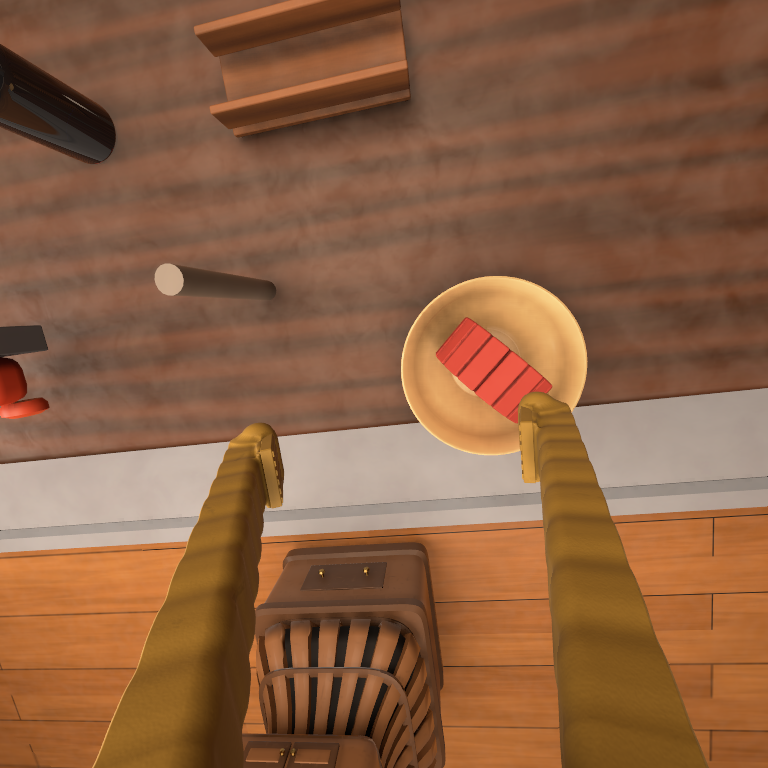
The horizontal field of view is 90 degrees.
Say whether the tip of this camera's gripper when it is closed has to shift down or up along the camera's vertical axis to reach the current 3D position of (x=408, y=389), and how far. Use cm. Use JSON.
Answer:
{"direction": "up", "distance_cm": 2.7}

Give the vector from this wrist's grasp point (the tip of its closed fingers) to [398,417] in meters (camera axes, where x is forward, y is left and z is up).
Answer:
(0.248, -0.010, -0.009)

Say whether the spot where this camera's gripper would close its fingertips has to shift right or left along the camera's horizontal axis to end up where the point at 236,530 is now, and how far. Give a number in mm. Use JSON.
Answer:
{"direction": "left", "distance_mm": 56}

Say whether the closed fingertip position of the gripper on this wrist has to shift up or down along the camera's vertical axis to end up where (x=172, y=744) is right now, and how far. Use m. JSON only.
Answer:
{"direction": "down", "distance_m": 0.025}

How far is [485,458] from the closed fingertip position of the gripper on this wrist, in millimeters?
1099

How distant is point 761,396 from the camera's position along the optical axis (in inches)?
44.20

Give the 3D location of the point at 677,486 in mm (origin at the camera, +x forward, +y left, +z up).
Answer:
(1199, -923, -322)

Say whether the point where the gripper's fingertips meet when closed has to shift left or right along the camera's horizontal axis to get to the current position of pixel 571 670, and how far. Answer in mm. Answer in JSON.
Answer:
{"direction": "right", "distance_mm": 24}

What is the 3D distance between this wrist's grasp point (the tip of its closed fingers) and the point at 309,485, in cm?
120.2

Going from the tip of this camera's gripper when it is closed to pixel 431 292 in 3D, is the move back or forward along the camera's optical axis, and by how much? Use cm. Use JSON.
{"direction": "forward", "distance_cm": 21.4}

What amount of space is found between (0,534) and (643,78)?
2366mm

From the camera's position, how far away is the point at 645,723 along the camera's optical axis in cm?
5.6

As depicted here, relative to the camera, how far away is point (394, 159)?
1.387 ft

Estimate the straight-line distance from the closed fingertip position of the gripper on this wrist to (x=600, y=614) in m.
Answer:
0.160

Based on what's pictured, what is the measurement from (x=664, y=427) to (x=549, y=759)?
4.526 ft

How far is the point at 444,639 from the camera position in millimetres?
1436

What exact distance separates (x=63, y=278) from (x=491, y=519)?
1.270m

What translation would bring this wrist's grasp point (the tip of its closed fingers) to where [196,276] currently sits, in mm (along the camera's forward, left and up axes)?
(77, 160, 120)

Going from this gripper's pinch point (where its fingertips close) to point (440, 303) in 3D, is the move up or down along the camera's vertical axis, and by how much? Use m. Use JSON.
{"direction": "up", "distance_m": 0.118}

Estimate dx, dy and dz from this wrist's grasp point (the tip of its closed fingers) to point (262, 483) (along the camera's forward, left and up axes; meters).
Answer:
(-0.039, 0.069, -0.017)
